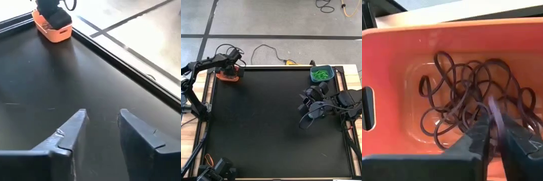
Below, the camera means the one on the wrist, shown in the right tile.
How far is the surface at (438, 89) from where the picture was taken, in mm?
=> About 142 millimetres.
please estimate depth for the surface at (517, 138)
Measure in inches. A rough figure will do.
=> That's 3 inches.
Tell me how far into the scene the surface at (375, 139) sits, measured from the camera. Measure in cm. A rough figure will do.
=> Maybe 13 centimetres.
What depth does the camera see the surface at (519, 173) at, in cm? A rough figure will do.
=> It's about 6 centimetres away.
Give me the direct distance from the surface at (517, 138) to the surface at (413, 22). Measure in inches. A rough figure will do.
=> About 6 inches, straight-line.
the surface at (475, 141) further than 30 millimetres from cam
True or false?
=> True.
